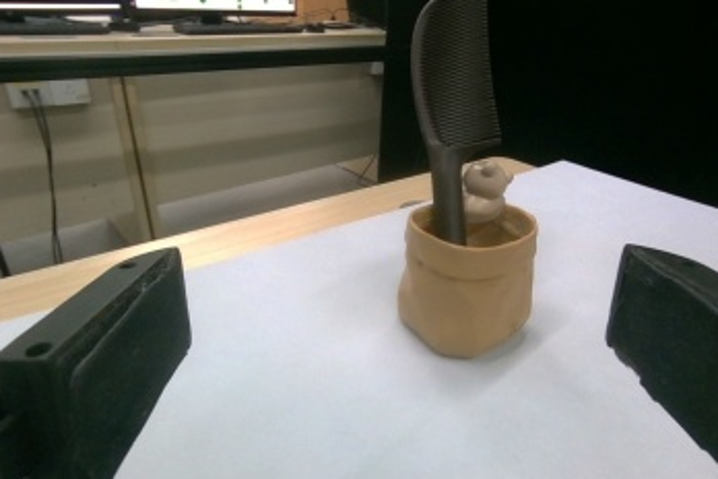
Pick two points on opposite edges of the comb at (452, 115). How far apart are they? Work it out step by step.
Real size ~ 4.5 cm
Endpoints: (419, 119), (495, 111)
Size in pixels = sqrt((495 - 419)**2 + (119 - 111)**2) = 76 px
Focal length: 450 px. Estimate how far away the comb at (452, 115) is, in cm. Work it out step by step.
Depth = focal length * real size / size in pixels = 450 * 4.5 / 76 = 26.6 cm
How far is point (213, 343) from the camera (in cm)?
27.2
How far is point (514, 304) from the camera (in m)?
0.26
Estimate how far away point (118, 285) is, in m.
0.07
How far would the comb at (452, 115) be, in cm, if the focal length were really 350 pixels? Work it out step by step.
Depth = focal length * real size / size in pixels = 350 * 4.5 / 76 = 20.7 cm
